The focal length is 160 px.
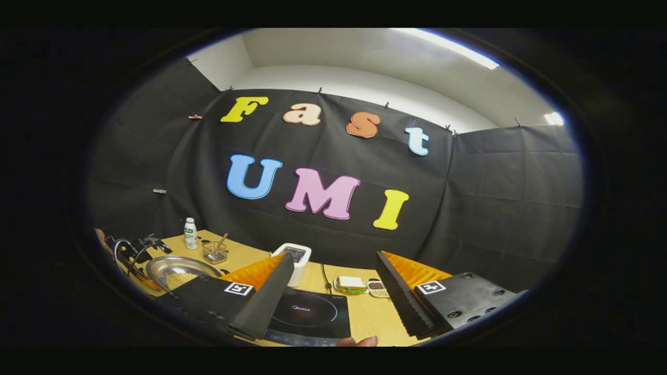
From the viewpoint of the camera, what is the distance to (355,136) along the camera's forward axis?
85.4 cm

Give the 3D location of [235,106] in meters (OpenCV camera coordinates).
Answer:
(-0.664, -0.715, 0.680)

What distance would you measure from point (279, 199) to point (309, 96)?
82.7 centimetres

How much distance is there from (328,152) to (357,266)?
2.588 ft

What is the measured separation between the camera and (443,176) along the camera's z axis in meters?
0.862

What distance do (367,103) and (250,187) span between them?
3.253 ft

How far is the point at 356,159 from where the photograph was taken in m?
0.858

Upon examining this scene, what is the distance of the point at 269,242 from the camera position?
0.893 metres

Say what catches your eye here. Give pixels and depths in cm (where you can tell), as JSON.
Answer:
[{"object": "sandwich", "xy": [350, 284]}, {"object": "cooktop", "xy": [307, 312], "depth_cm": 35.0}, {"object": "pot", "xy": [177, 270]}]

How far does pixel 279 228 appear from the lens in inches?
34.72

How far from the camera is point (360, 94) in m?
0.860

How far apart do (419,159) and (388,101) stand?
0.530 m

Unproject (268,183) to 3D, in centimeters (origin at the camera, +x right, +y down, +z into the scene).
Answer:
(-39.0, -11.5, 87.5)

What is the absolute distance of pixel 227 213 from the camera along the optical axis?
869mm

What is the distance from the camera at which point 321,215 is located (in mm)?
870
